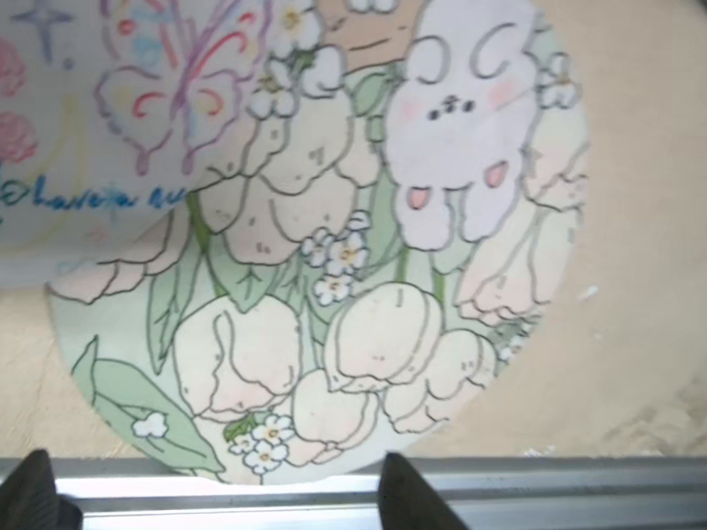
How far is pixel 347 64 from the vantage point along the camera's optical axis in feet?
0.413

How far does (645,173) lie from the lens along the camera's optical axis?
7.67 inches

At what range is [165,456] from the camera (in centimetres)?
15.7

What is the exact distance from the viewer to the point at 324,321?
0.162 meters

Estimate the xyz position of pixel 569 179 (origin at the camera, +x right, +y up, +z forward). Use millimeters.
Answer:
(72, 29, 180)

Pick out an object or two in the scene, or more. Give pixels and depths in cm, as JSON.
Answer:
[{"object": "tulip-and-rabbit coaster", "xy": [335, 251], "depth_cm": 15.1}]

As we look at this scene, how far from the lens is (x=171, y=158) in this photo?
112mm

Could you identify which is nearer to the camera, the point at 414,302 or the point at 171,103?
the point at 171,103

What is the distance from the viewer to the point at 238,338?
0.489 feet

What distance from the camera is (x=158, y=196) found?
115mm

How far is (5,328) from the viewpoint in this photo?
0.365 ft

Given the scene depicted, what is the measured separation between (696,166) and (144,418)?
0.221m

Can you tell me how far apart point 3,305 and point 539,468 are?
9.72 inches

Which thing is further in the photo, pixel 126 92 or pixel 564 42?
pixel 564 42

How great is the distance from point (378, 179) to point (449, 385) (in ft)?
0.311

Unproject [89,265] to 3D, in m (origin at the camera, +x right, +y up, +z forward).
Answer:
(-0.076, -0.001, 0.114)

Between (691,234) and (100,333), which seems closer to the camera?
(100,333)

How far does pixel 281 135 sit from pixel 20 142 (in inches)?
2.76
